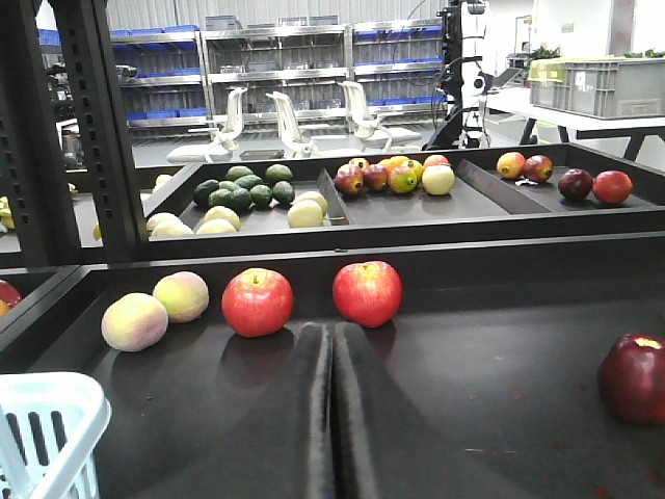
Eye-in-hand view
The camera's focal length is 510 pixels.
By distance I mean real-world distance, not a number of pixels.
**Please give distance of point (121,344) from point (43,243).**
Close to 28.1 centimeters.

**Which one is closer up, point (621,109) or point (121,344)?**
I'd say point (121,344).

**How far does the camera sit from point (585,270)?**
I'd say 82.7 centimeters.

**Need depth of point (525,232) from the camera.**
Its depth is about 92.5 centimeters.

